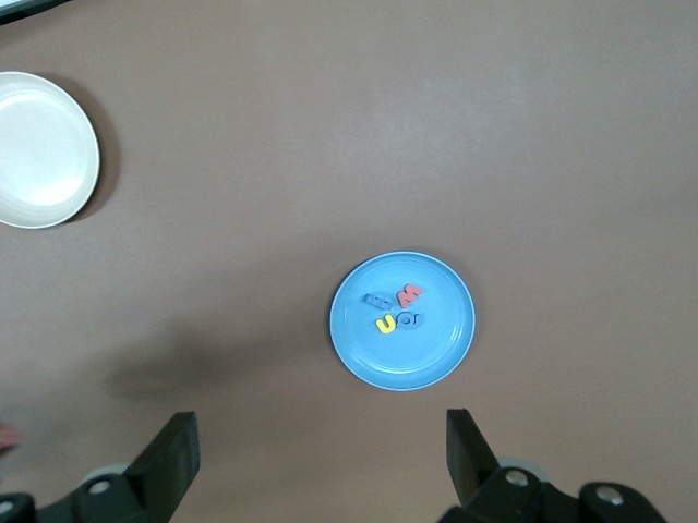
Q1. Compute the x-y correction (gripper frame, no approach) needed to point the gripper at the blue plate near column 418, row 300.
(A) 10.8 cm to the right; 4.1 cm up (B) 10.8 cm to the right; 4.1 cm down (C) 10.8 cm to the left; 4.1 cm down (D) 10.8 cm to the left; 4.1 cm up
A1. (B)

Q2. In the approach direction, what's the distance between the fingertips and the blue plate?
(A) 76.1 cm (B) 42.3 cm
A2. (B)

